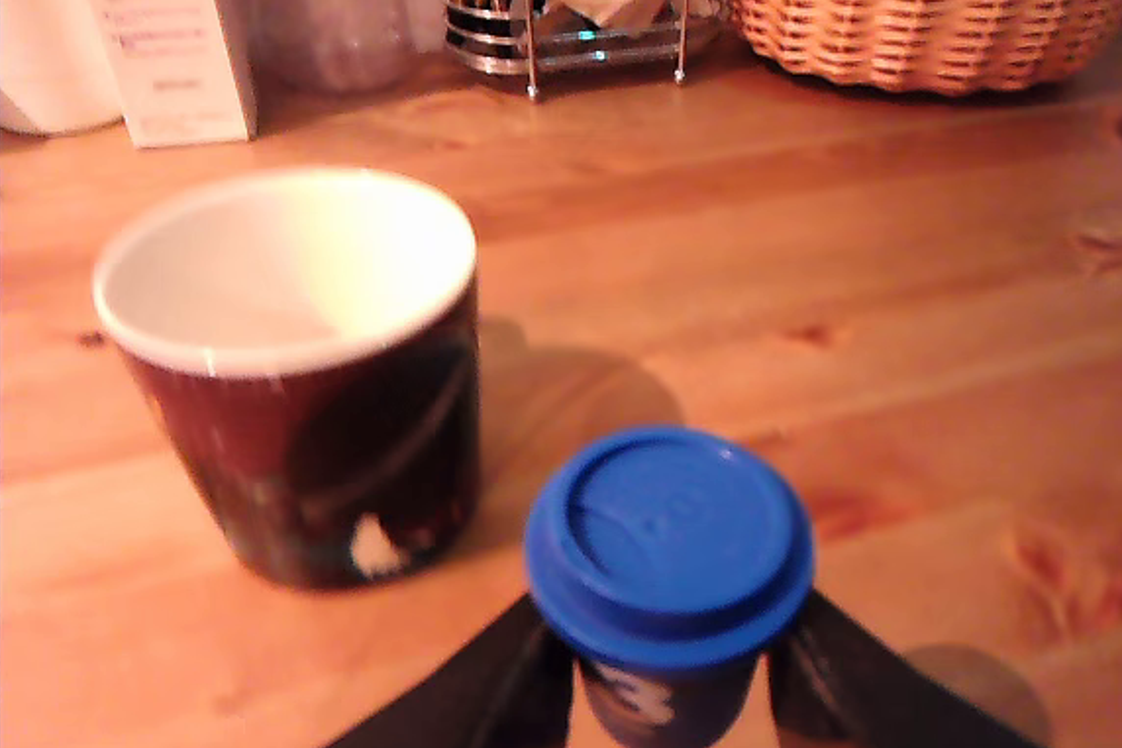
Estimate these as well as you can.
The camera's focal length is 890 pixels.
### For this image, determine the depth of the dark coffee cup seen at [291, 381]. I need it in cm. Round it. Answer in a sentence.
The camera is separated from the dark coffee cup seen at [291, 381] by 18 cm.

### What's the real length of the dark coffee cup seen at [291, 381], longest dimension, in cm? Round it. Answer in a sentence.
In real life, the dark coffee cup seen at [291, 381] is about 11 cm long.

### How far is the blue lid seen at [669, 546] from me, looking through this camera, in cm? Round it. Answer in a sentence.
Measured from the camera, the blue lid seen at [669, 546] is 11 cm away.

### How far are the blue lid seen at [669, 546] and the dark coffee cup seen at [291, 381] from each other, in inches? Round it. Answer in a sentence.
In the real scene, the blue lid seen at [669, 546] and the dark coffee cup seen at [291, 381] are separated by 4 in, point to point.

